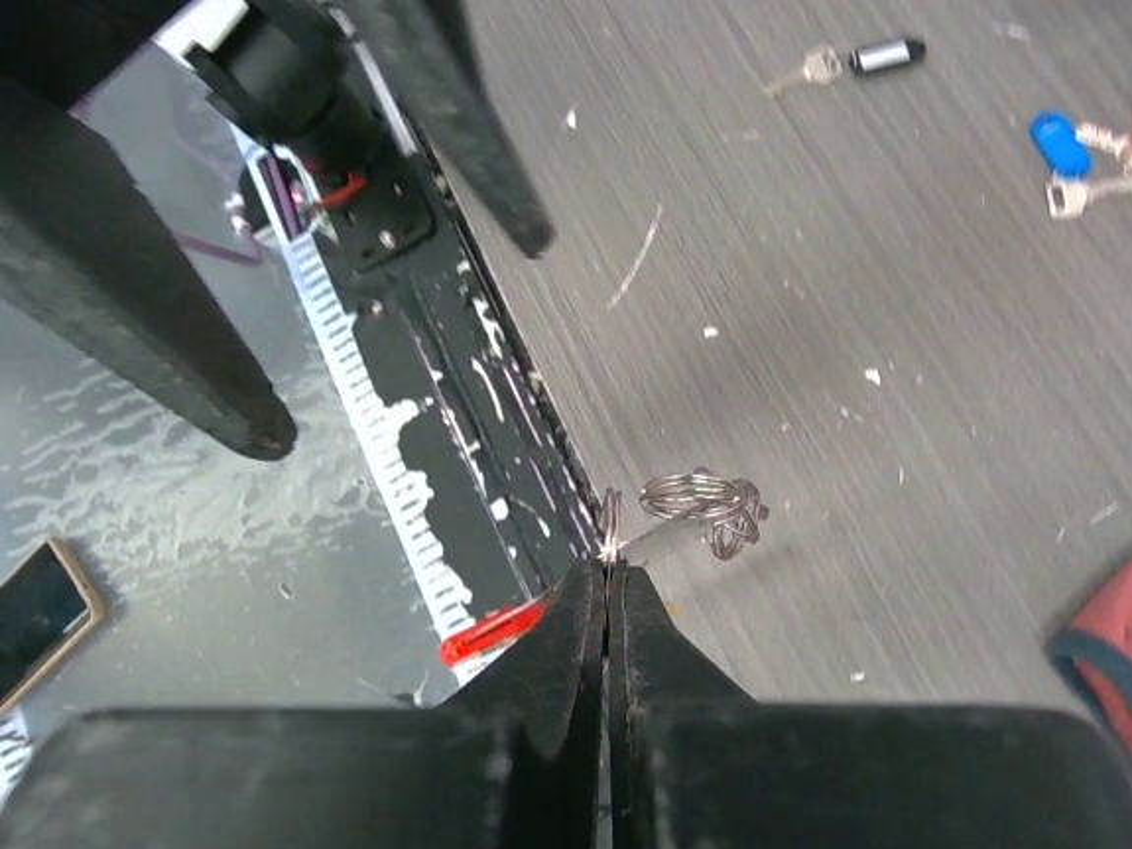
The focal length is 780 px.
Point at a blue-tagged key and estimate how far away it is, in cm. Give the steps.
Location: (1052, 132)
Endpoints: (1042, 115), (1080, 177)
Apparent size = √((1080 − 1042)² + (177 − 115)²) = 73 px
Actual size ≈ 4.7 cm
Depth = focal length × actual size / apparent size = 780 × 4.7 / 73 = 50.2 cm
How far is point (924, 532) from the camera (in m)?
0.464
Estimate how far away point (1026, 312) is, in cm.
46.7
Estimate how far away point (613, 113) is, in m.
0.542
